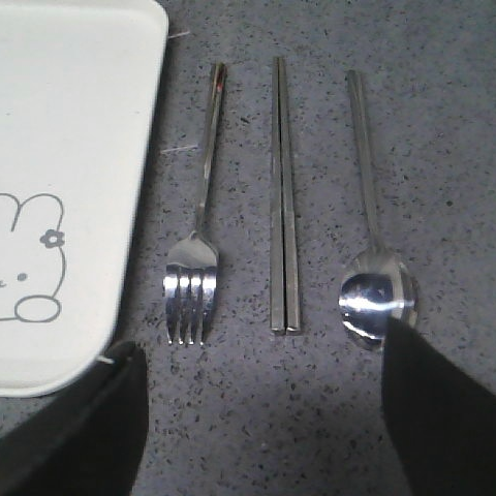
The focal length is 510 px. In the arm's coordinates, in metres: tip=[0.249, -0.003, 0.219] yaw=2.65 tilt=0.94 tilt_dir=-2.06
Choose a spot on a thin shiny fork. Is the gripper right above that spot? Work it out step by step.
Thin shiny fork: at (189, 283)
Spot straight below the gripper: (271, 461)
Offset right in the image: about -0.037 m
Offset up in the image: about 0.076 m
Image right, in the arm's axes = (cos(yaw), sin(yaw)) = (cos(2.65), sin(2.65)) = (-0.882, 0.472)
Image up, in the arm's axes = (-sin(yaw), cos(yaw)) = (-0.472, -0.882)
Move = offset right * image right + offset up * image up = -0.037 * (-0.882, 0.472) + 0.076 * (-0.472, -0.882) = (-0.003, -0.084) m
Target = tip + move = (0.249, -0.003) + (-0.003, -0.084) = (0.246, -0.087) m
Length of the move = sqrt((-0.003)^2 + (-0.084)^2) = 0.084 m
Lined up (within 0.02 m)? 0.084 >= 0.02, so no
